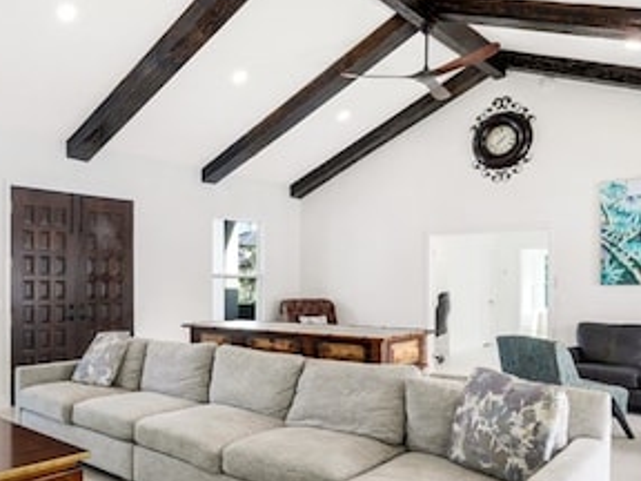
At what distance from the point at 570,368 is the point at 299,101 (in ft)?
12.9

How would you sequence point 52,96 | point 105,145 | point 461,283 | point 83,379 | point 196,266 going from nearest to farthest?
point 83,379 → point 52,96 → point 105,145 → point 196,266 → point 461,283

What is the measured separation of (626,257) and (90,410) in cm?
587

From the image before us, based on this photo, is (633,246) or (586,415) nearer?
(586,415)

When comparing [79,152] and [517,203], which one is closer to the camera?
[79,152]

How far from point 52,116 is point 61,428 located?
3.33 meters

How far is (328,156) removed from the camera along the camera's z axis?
897cm

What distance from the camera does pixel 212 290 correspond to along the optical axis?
800cm

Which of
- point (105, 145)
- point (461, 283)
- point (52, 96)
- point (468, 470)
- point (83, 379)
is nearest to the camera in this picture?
point (468, 470)

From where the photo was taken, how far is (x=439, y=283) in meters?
9.15

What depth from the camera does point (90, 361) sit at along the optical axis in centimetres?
430

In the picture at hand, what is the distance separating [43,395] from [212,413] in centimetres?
139

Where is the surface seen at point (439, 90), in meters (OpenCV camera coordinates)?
(1.00, -1.32, 5.81)

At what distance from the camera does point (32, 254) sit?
19.1 ft

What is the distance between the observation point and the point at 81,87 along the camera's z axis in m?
5.54

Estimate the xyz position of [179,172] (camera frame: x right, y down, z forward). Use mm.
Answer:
(-1842, -853, 7567)

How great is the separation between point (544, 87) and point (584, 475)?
6086 mm

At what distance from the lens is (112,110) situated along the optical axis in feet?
19.0

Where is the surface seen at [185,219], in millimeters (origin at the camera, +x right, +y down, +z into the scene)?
(-1779, -262, 7636)

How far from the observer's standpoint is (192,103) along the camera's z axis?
645cm

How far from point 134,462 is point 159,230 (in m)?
4.23

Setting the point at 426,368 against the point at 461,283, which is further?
the point at 461,283

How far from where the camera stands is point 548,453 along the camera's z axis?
8.29 feet
